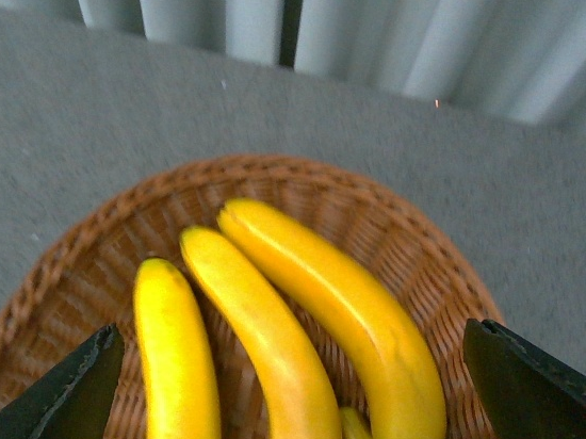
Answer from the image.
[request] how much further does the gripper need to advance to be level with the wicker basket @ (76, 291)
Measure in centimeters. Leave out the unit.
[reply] 12
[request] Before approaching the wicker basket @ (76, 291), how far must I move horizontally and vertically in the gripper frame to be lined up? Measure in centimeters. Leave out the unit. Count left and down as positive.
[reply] +11, +8
